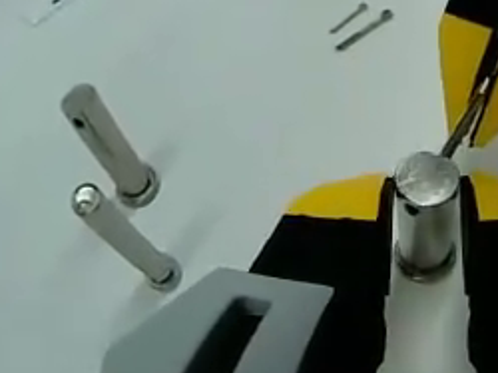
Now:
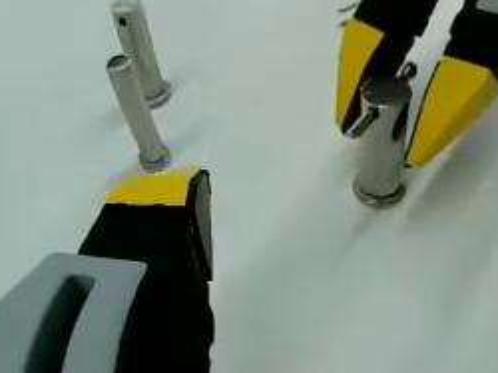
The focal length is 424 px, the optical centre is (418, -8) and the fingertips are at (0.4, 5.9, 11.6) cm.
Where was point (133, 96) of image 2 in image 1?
[111, 222]
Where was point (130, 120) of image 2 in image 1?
[115, 245]
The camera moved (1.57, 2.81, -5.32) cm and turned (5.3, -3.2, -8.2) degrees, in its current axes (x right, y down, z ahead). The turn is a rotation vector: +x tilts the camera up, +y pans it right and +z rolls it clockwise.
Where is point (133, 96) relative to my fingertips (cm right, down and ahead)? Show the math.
In image 1: (111, 222)
Lens distortion: too large to triangulate
Depth ≈ 15.4 cm
Right of the camera ≈ -12.8 cm
Down from the camera ≈ 4.7 cm
From the fingertips = (right, down, depth) - fingertips = (-12.8, 4.7, 15.4) - (0.4, 5.9, 11.6) = (-13.2, -1.2, 3.8) cm
Between the fingers? no
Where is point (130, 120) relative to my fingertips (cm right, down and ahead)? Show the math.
In image 1: (115, 245)
Lens distortion: too large to triangulate
Depth ≈ 15.8 cm
Right of the camera ≈ -13.5 cm
Down from the camera ≈ 6.0 cm
From the fingertips = (right, down, depth) - fingertips = (-13.5, 6.0, 15.8) - (0.4, 5.9, 11.6) = (-13.9, 0.1, 4.2) cm
Between the fingers? no
